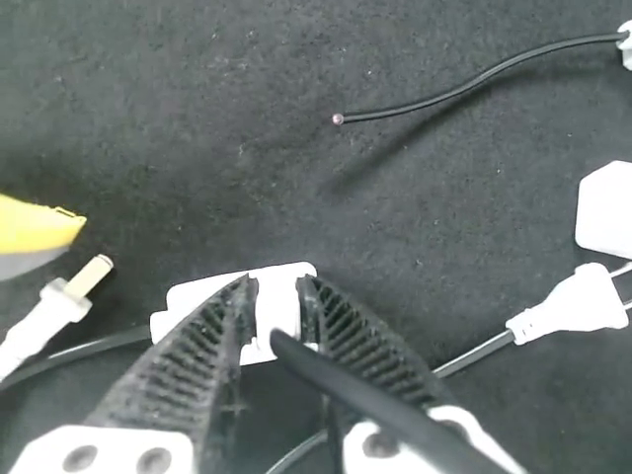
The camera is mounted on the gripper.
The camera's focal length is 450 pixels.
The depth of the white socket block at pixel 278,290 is 0.13 m.
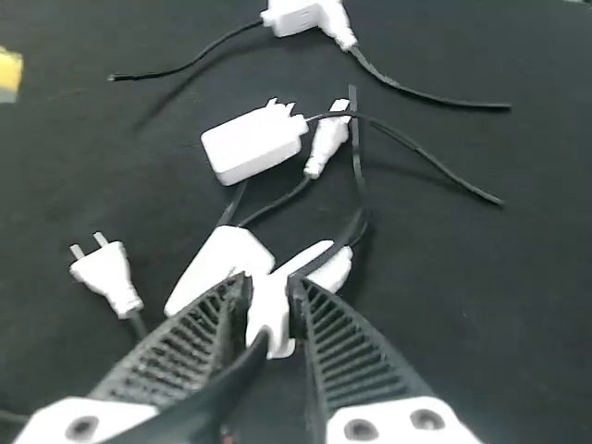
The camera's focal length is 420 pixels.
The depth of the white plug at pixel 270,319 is 0.12 m.
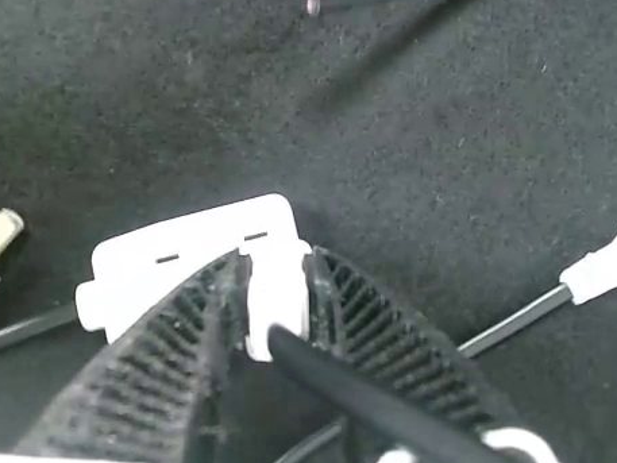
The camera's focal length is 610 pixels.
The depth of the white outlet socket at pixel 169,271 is 0.15 m.
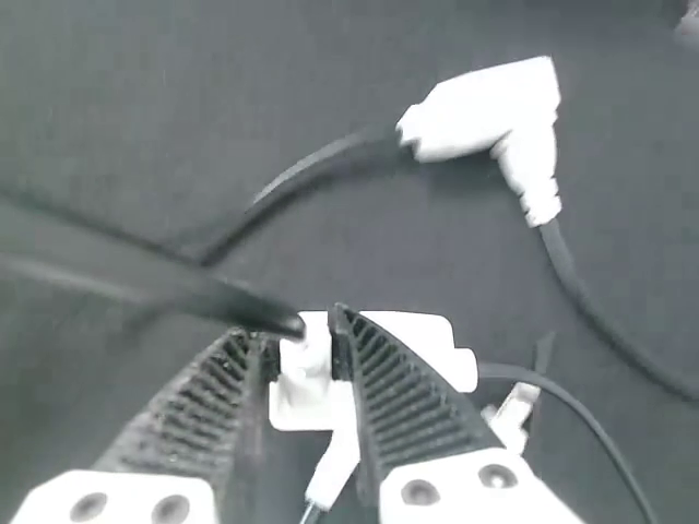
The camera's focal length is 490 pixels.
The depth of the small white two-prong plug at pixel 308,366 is 0.12 m.
